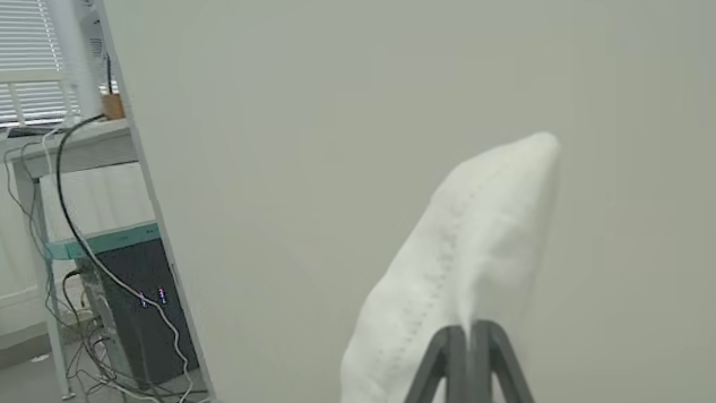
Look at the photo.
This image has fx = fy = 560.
Could you estimate how far the spot at (x=51, y=77) is from the camera in centimetres? No need to be exact.
Roughly 291 centimeters.
How much distance separates the camera from the spot at (x=173, y=155) in centimetres? No need to be exact.
Depth: 101 centimeters.
Estimate depth: the spot at (x=489, y=1). Measure in centimetres. No need to be exact.
About 57 centimeters from the camera.
What's the 3D distance the spot at (x=114, y=331) to the spot at (x=15, y=10) in centimetres? No need to be exact.
Approximately 173 centimeters.
Ranking the spot at (x=42, y=217) and the spot at (x=628, y=306) by distance from the camera, which comes out farther?
My answer is the spot at (x=42, y=217).
Q: distance between the spot at (x=628, y=306) and the spot at (x=173, y=155) in centimetres? No need to be exact.
About 77 centimeters.
If I'm looking through this camera, how far away is the spot at (x=114, y=331) in centimetres? No need to be exact.
The spot at (x=114, y=331) sits about 187 centimeters away.
Distance between the spot at (x=51, y=77) and the spot at (x=489, y=1) please
Measure in centimetres. No need to be exact.
Straight line: 280 centimeters.
